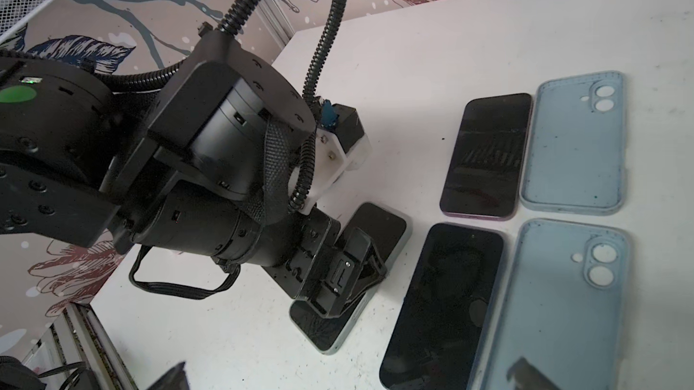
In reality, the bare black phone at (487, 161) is 0.07m wide.
